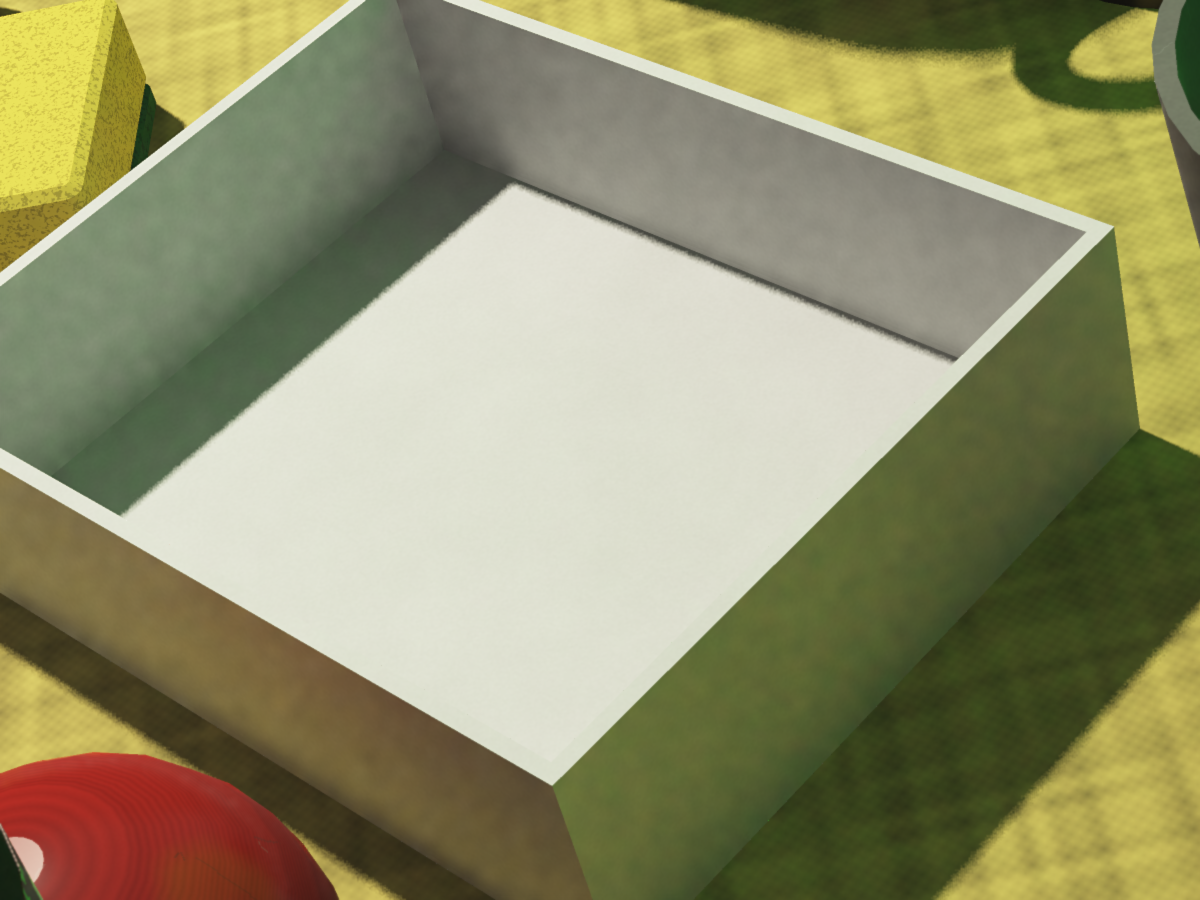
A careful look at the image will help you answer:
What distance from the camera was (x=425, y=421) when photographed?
1.740ft

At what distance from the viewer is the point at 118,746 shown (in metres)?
0.49

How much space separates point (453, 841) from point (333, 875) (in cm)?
2.6

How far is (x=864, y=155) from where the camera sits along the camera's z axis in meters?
0.49

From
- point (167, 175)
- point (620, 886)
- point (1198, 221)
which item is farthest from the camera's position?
point (167, 175)

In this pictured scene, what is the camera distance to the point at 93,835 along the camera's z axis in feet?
1.26

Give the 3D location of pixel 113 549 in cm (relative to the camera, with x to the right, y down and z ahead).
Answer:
(-7.8, 1.6, 46.8)

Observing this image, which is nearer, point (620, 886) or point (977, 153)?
point (620, 886)

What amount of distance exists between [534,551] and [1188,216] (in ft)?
0.45

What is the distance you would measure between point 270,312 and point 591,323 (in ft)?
0.22

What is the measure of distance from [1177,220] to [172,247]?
18.6cm

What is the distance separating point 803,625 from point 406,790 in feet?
0.22

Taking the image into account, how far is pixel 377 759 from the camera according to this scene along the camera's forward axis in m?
0.45

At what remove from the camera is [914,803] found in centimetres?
44.5

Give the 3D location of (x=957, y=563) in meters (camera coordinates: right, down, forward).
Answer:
(0.057, 0.018, 0.464)

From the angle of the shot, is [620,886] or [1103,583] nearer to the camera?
[620,886]

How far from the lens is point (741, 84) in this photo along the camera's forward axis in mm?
589

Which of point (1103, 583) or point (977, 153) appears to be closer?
point (1103, 583)

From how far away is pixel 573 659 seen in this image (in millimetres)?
479

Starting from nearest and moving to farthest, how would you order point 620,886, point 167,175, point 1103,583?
point 620,886
point 1103,583
point 167,175

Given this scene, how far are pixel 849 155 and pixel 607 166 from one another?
69 millimetres

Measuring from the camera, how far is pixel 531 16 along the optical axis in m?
0.62

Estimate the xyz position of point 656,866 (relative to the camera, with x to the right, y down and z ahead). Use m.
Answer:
(0.008, 0.062, 0.431)
